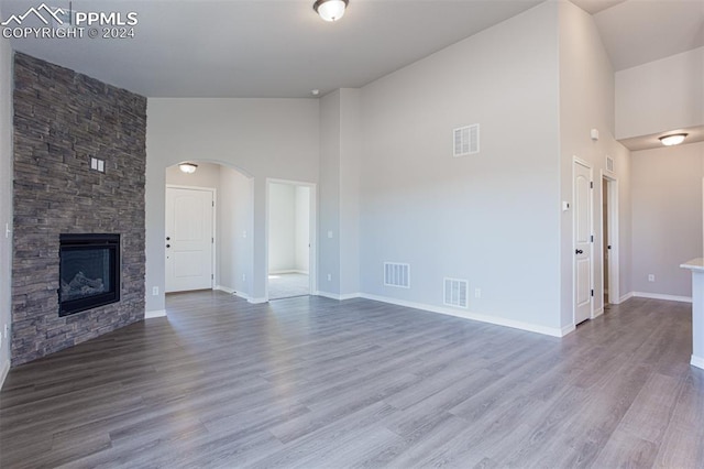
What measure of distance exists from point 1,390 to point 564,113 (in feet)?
19.3

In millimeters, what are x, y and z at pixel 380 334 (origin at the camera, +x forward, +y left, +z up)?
(4109, -326, -1156)

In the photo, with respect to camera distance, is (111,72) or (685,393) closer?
(685,393)

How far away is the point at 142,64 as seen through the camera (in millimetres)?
3992

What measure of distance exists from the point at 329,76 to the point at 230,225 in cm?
351

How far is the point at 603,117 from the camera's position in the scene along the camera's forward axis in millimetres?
5207

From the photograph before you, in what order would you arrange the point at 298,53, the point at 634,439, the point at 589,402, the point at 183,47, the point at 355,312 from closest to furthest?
the point at 634,439 → the point at 589,402 → the point at 183,47 → the point at 298,53 → the point at 355,312

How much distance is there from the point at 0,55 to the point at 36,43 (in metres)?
0.54

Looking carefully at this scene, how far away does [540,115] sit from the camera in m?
4.08

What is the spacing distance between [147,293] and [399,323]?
3531mm

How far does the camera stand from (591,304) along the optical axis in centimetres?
480

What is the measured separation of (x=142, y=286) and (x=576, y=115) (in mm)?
6095

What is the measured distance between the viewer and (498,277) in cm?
446

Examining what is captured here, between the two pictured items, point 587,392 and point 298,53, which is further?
point 298,53

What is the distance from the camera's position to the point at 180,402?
2469 mm

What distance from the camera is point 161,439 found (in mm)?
2027

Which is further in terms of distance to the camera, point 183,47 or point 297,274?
point 297,274

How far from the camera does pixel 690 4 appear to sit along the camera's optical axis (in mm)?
4352

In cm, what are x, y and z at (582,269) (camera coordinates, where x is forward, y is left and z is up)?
(457, -297, -45)

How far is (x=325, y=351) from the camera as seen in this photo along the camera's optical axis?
3514 mm

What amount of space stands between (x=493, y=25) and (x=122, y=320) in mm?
6007

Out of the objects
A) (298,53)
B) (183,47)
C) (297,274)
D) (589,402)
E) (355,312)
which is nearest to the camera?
(589,402)

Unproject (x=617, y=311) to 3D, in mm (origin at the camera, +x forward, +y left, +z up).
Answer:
(5340, -4007, -1153)
